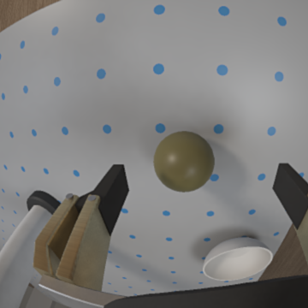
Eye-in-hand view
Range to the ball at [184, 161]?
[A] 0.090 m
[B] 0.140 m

[B]

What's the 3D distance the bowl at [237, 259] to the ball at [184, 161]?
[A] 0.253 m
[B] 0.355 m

[A]

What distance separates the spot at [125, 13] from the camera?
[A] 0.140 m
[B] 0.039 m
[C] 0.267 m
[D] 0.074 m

[A]

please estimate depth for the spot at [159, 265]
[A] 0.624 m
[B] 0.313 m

[B]

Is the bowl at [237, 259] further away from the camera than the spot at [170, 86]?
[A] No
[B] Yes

[B]

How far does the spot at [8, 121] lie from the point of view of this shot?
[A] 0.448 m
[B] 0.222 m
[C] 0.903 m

[B]

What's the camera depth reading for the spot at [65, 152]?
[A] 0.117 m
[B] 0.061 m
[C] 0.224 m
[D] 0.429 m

[C]

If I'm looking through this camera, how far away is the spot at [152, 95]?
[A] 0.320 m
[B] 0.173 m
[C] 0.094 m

[B]

